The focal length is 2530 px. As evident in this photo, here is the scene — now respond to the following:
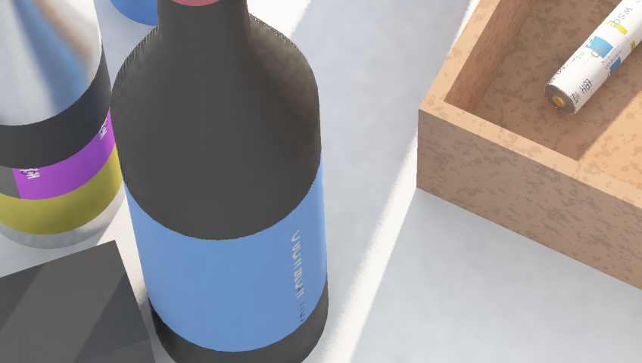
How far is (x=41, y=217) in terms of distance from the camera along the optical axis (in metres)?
1.070

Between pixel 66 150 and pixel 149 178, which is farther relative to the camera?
pixel 66 150

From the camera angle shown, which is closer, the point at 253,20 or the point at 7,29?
the point at 253,20

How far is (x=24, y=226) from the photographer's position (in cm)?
108.1

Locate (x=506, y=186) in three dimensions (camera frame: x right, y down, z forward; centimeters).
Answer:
(7.8, 0.2, 106.3)

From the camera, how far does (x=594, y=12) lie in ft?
3.745

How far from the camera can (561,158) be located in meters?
1.030

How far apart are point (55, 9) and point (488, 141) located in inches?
7.48

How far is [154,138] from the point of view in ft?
2.930

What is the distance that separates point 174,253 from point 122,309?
8.7 cm

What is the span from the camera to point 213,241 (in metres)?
0.936

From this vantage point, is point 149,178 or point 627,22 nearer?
point 149,178

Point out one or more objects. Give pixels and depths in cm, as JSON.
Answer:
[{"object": "battery", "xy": [596, 57], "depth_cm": 111.1}]

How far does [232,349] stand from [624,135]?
20.9 centimetres

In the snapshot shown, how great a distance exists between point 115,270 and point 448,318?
146mm

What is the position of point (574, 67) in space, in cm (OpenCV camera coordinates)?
(11.1, -5.0, 110.9)

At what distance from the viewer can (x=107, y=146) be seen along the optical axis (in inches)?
41.52

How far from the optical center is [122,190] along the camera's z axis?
1.101m
